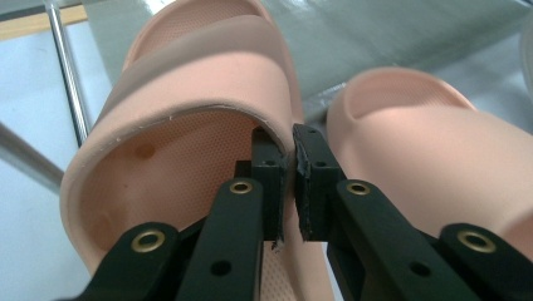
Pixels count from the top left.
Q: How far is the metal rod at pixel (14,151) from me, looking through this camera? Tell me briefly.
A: The depth is 0.104 metres.
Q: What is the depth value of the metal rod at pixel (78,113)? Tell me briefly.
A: Roughly 0.206 metres.
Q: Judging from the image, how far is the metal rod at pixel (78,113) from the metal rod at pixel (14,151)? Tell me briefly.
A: Roughly 0.116 metres in a straight line.
